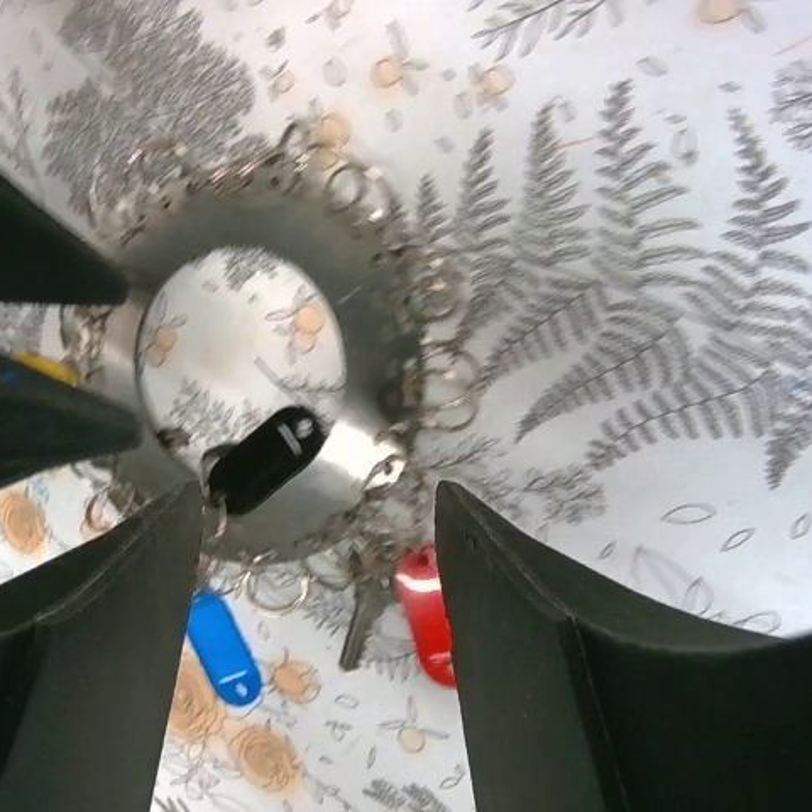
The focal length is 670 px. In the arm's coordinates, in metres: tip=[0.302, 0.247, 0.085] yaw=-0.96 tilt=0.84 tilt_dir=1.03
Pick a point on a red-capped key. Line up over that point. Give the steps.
Red-capped key: pixel (416, 582)
Going straight down, the gripper lands at: (413, 447)
Error right in the image ≈ 0.003 m
Error up in the image ≈ -0.043 m
Image right, in the arm's axes = (cos(yaw), sin(yaw)) = (cos(-0.96), sin(-0.96)) = (0.574, -0.819)
Image up, in the arm's axes = (-sin(yaw), cos(yaw)) = (0.819, 0.574)
Move = error right · image right + error up · image up = 0.003 · (0.574, -0.819) + (-0.043) · (0.819, 0.574) = (-0.033, -0.027) m
Goal = tip + move = (0.302, 0.247) + (-0.033, -0.027) = (0.269, 0.220) m
Distance to move = √((-0.033)² + (-0.027)²) = 0.043 m
Lined up before moving (within 0.02 m)? 0.043 ≥ 0.02, so no
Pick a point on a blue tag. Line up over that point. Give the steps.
Blue tag: pixel (213, 633)
Going straight down, the gripper lands at: (413, 447)
Error right in the image ≈ -0.078 m
Error up in the image ≈ -0.078 m
Image right, in the arm's axes = (cos(yaw), sin(yaw)) = (cos(-0.96), sin(-0.96)) = (0.574, -0.819)
Image up, in the arm's axes = (-sin(yaw), cos(yaw)) = (0.819, 0.574)
Move = error right · image right + error up · image up = -0.078 · (0.574, -0.819) + (-0.078) · (0.819, 0.574) = (-0.109, 0.019) m
Goal = tip + move = (0.302, 0.247) + (-0.109, 0.019) = (0.193, 0.266) m
Distance to move = √((-0.109)² + 0.019²) = 0.111 m
Lined up before moving (within 0.02 m)? 0.111 ≥ 0.02, so no
